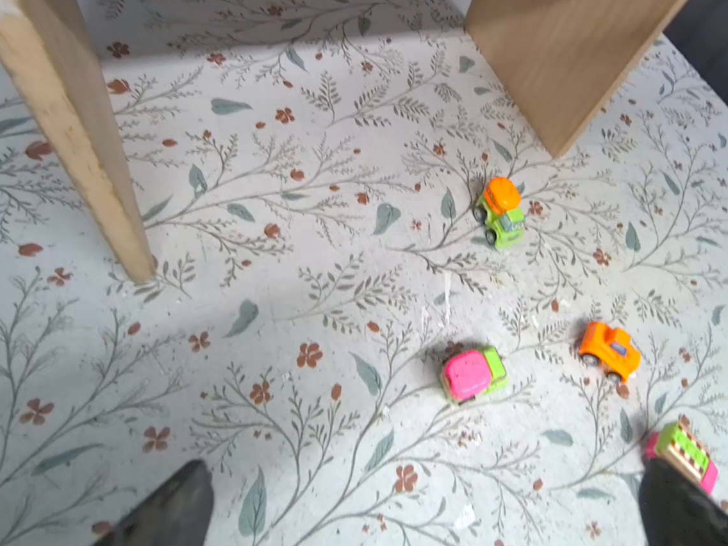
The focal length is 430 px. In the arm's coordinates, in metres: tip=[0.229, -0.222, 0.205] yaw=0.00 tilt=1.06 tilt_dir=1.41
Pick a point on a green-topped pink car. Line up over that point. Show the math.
Green-topped pink car: pixel (473, 374)
Going straight down, the gripper lands at: (331, 520)
Offset right in the image ≈ 0.080 m
Offset up in the image ≈ 0.074 m
Image right, in the arm's axes = (cos(yaw), sin(yaw)) = (cos(0.00), sin(0.00)) = (1.000, 0.000)
Image up, in the arm's axes = (-sin(yaw), cos(yaw)) = (0.000, 1.000)
Move = offset right × image right + offset up × image up = 0.080 × (1.000, 0.000) + 0.074 × (0.000, 1.000) = (0.080, 0.074) m
New position = tip + move = (0.229, -0.222) + (0.080, 0.074) = (0.309, -0.148) m
Length of the move = √(0.080² + 0.074²) = 0.109 m
Lined up before the move (within 0.02 m)? 0.109 ≥ 0.02, so no
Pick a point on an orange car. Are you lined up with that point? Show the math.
Orange car: pixel (605, 350)
Going straight down, the gripper lands at: (331, 520)
Offset right in the image ≈ 0.198 m
Offset up in the image ≈ 0.103 m
Image right, in the arm's axes = (cos(yaw), sin(yaw)) = (cos(0.00), sin(0.00)) = (1.000, 0.000)
Image up, in the arm's axes = (-sin(yaw), cos(yaw)) = (0.000, 1.000)
Move = offset right × image right + offset up × image up = 0.198 × (1.000, 0.000) + 0.103 × (0.000, 1.000) = (0.198, 0.103) m
New position = tip + move = (0.229, -0.222) + (0.198, 0.103) = (0.427, -0.119) m
Length of the move = √(0.198² + 0.103²) = 0.223 m
Lined up (within 0.02 m)? 0.223 ≥ 0.02, so no
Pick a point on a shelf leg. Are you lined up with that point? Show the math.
Shelf leg: pixel (567, 19)
Going straight down, the gripper lands at: (331, 520)
Offset right in the image ≈ 0.166 m
Offset up in the image ≈ 0.364 m
Image right, in the arm's axes = (cos(yaw), sin(yaw)) = (cos(0.00), sin(0.00)) = (1.000, 0.000)
Image up, in the arm's axes = (-sin(yaw), cos(yaw)) = (0.000, 1.000)
Move = offset right × image right + offset up × image up = 0.166 × (1.000, 0.000) + 0.364 × (0.000, 1.000) = (0.166, 0.364) m
New position = tip + move = (0.229, -0.222) + (0.166, 0.364) = (0.395, 0.142) m
Length of the move = √(0.166² + 0.364²) = 0.400 m
Lined up (within 0.02 m)? 0.400 ≥ 0.02, so no
